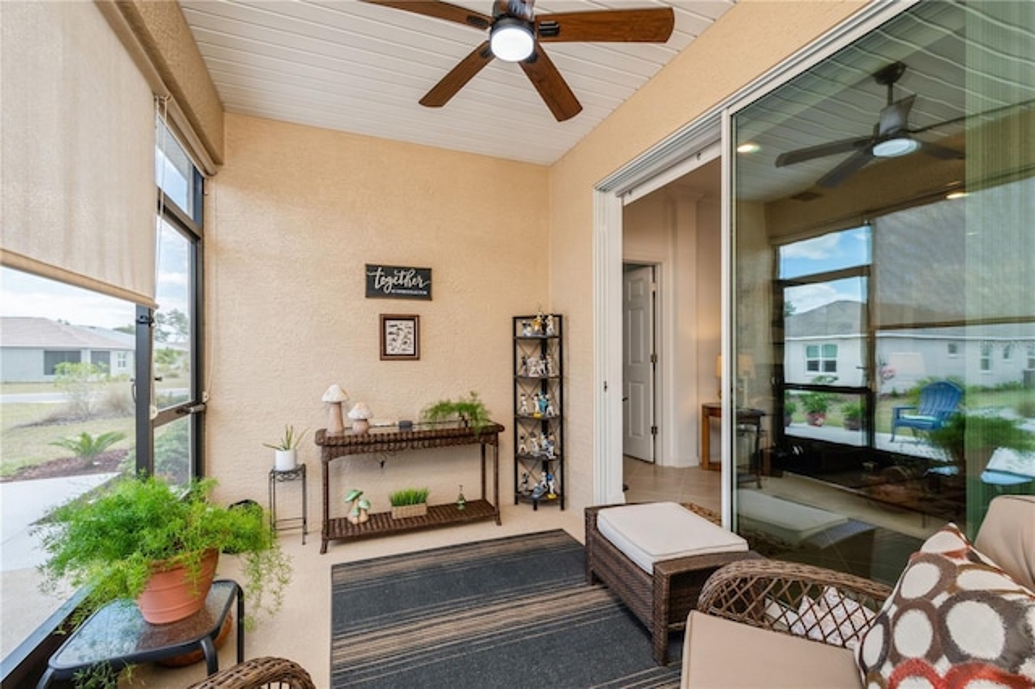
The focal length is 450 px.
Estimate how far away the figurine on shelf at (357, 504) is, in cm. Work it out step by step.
Edge pixels: (357, 489), (357, 524)
Real size ≈ 24.1 cm
Size in the image = 524 - 489 = 35 px
Depth = focal length × real size / size in the image = 450 × 24.1 / 35 = 309.9 cm
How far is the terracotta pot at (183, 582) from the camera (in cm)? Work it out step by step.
Edge pixels: (136, 601), (214, 577)
Real size ≈ 26.6 cm
Size in the image = √((214 - 136)² + (601 - 577)²) = 82 px
Depth = focal length × real size / size in the image = 450 × 26.6 / 82 = 146.0 cm
